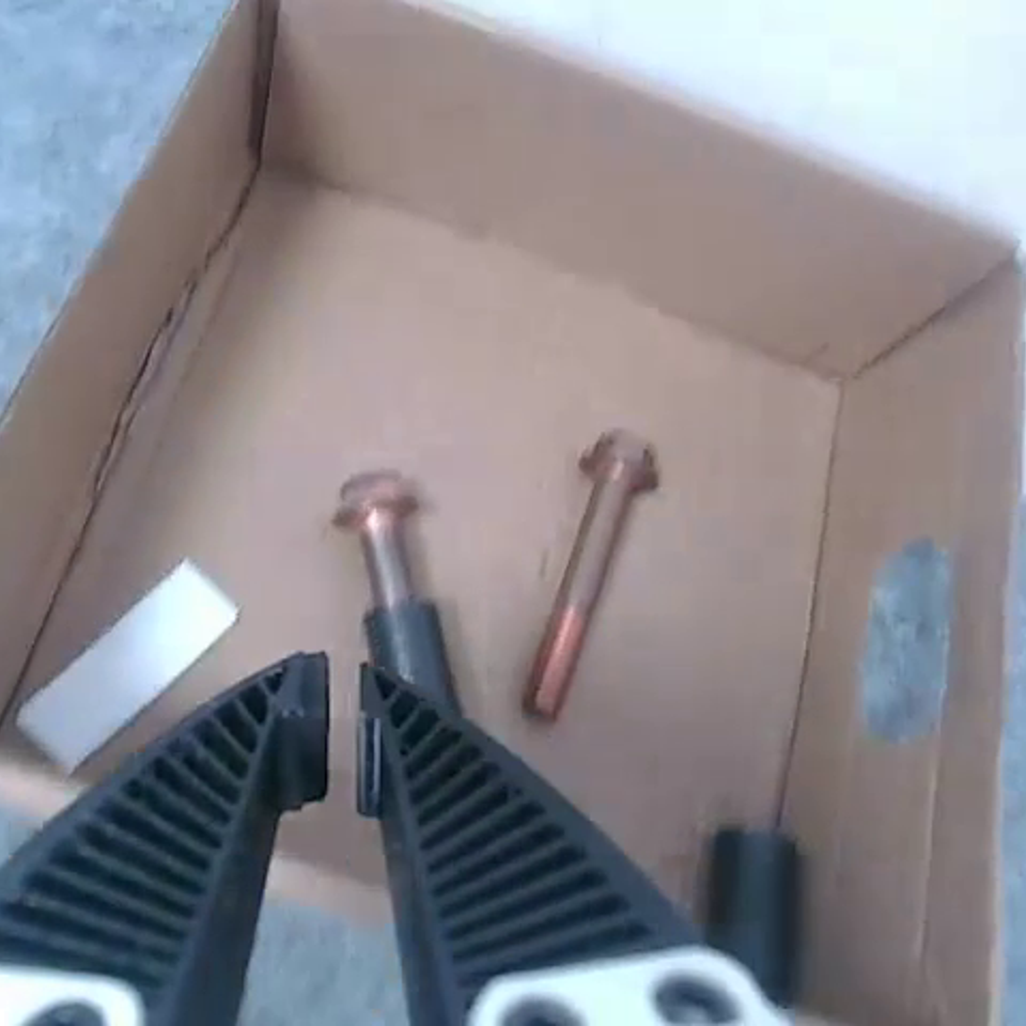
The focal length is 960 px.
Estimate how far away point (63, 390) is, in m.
0.183
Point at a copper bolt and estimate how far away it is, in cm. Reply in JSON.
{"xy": [620, 460], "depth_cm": 24.1}
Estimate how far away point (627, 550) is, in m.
0.249
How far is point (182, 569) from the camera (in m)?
0.224
